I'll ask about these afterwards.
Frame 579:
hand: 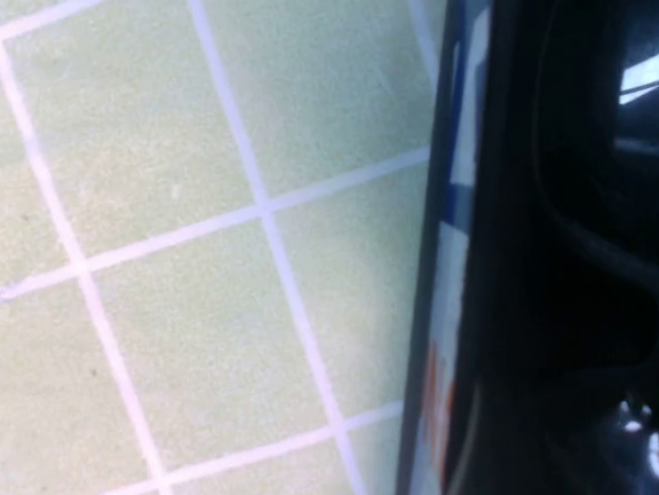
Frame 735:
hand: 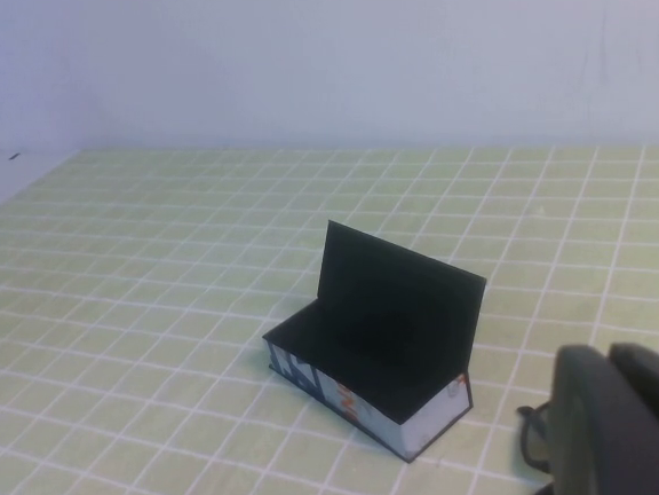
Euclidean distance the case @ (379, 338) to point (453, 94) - 43.6 centimeters
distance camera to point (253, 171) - 102.0 centimeters
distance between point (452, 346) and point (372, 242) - 10.4 centimeters
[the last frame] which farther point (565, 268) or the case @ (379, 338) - Point (565, 268)
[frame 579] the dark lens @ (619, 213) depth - 11.7 centimeters
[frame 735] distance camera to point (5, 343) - 78.1 centimeters
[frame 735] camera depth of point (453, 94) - 86.4 centimeters
